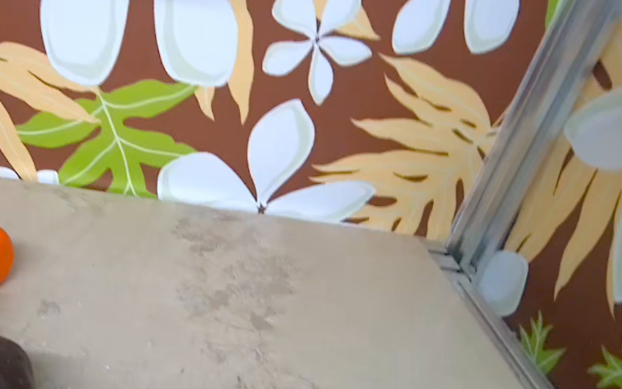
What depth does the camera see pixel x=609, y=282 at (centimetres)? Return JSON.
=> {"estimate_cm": 47.1}
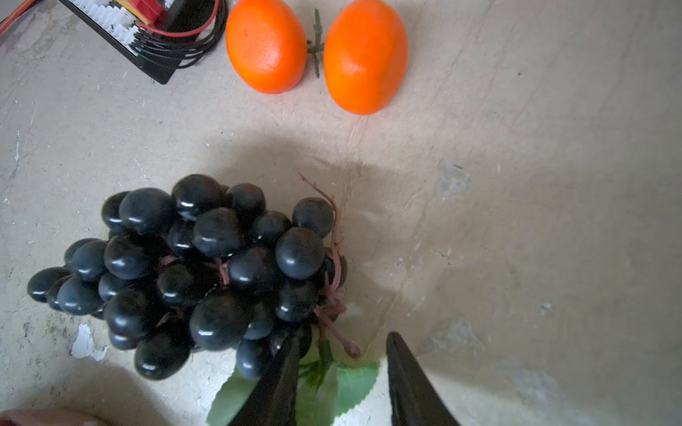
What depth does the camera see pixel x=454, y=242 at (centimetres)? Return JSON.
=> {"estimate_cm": 11.7}
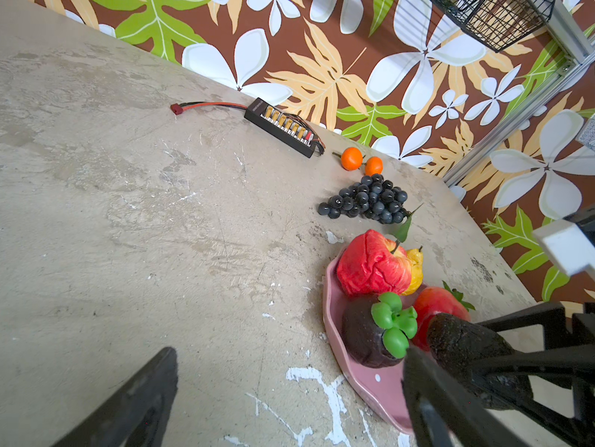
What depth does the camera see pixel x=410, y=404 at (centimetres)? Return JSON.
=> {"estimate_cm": 9.3}
